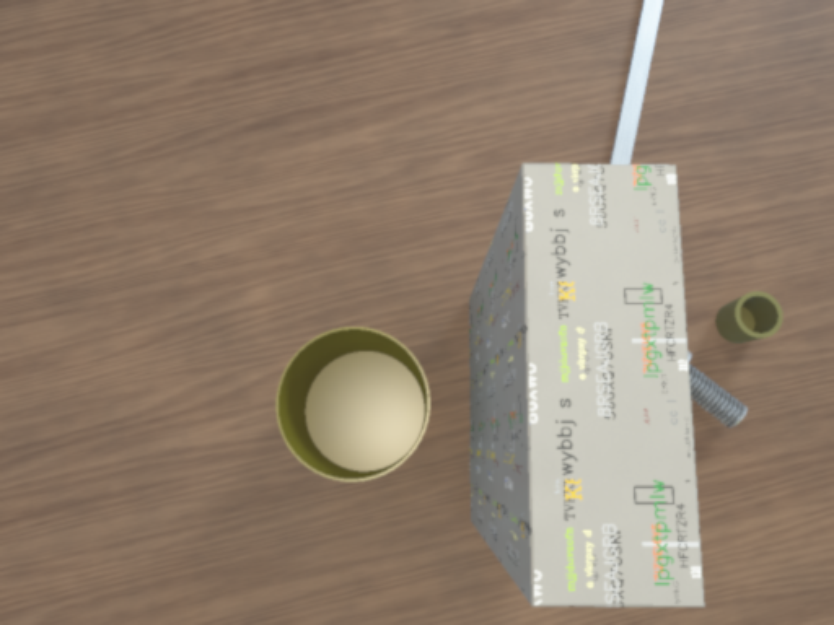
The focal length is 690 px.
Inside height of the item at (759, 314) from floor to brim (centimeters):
3.1
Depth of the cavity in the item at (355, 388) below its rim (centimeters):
9.9
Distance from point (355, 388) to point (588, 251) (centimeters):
27.4
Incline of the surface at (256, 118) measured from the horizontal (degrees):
0
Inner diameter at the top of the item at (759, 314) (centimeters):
2.6
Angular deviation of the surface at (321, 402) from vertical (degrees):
90
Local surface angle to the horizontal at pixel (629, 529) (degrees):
0
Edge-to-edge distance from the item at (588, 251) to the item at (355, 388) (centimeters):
3.1
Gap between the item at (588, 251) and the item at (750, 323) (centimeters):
12.1
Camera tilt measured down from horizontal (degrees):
80
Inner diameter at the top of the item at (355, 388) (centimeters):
8.5
